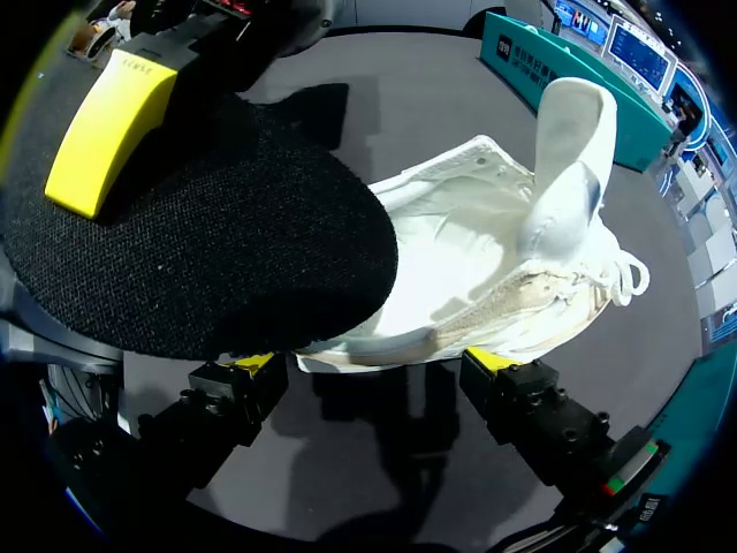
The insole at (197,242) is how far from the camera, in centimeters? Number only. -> 4.3
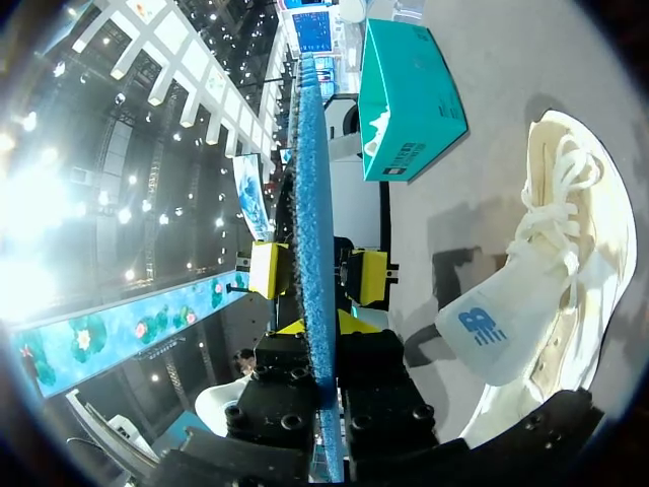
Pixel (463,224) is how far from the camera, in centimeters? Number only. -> 32.1
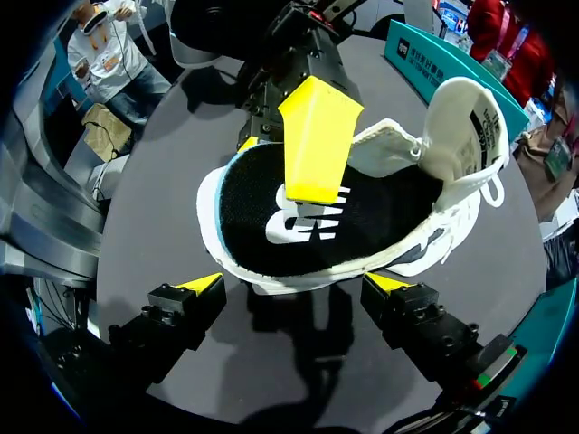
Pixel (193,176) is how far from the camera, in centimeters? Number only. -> 22.9
